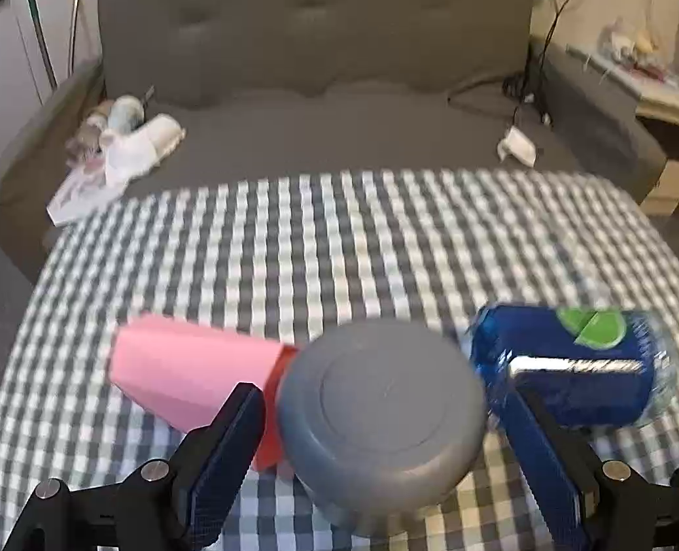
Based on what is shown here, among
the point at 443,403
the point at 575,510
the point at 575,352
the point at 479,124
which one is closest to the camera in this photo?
the point at 575,510

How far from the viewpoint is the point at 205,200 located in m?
0.34

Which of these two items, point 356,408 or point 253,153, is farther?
point 253,153

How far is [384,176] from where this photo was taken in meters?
0.35

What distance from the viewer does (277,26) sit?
851 mm

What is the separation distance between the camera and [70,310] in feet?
0.87

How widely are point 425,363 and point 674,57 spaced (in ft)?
5.62

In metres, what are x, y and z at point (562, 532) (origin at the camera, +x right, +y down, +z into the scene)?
(0.043, 0.052, 0.059)

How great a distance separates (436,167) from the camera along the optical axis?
2.385 feet

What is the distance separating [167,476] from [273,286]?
8.15 inches

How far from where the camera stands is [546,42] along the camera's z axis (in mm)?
831

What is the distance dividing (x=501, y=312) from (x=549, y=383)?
0.135ft

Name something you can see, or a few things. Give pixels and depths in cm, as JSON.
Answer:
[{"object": "blue bottle", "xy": [576, 374], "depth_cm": 15.7}, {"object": "checked cloth", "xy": [334, 244], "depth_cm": 29.9}, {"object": "pink cup", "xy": [184, 374], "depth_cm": 17.1}, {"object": "grey cup", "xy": [383, 420], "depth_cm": 10.8}]

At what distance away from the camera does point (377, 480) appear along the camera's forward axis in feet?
0.32

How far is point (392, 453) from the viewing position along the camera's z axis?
0.332 ft

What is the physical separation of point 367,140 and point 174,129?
429mm

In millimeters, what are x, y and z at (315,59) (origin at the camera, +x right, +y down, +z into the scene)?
(-72, -541, 912)

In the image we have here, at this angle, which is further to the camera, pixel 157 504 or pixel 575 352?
pixel 575 352
